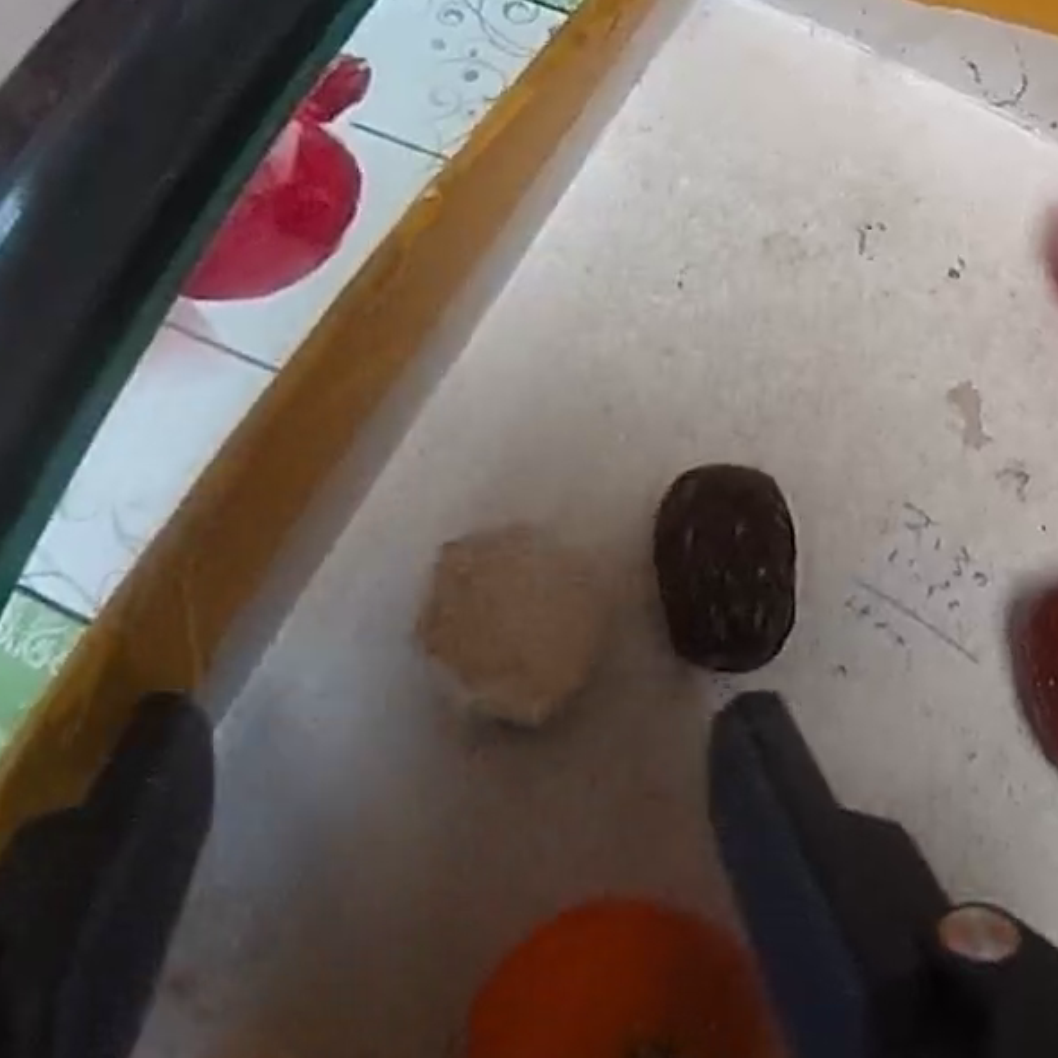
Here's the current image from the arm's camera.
Operator: Which side should I shove the dark date from, left or right, so it slides out of the frame across the closer side edge?
Robot: left
Operator: Which side border of the image, right or left, has less space between it and the dark date?
Robot: right
Operator: Would the centre of the photo get closer to the white tray at <832, 203> if the white tray at <832, 203> were nudged slightly rightward?
Robot: no
Operator: Is the strip of image to the left of the white tray at <832, 203> narrower than the strip to its right?
Robot: no
